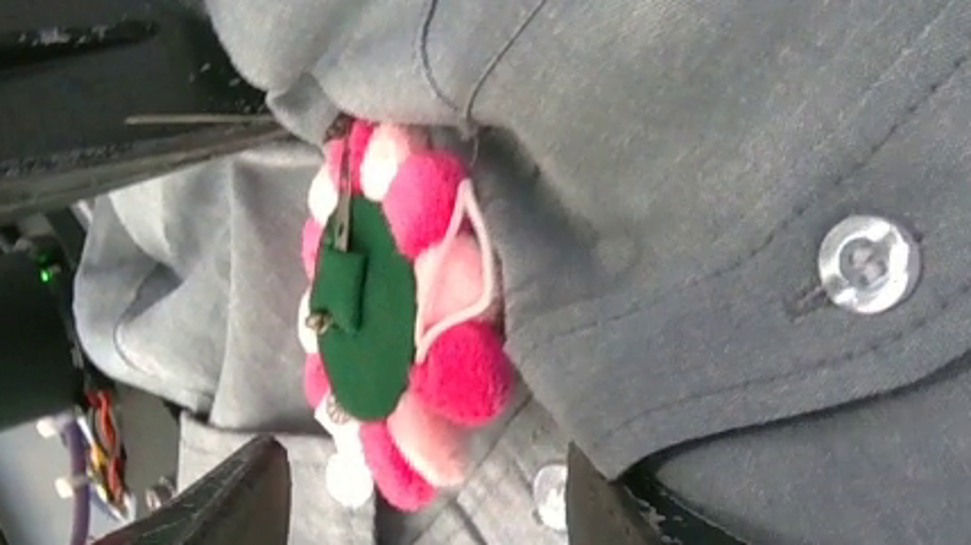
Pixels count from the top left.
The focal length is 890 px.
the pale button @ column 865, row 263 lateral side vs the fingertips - right
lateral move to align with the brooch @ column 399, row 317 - 0.4 cm left
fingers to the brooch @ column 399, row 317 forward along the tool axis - 1.2 cm
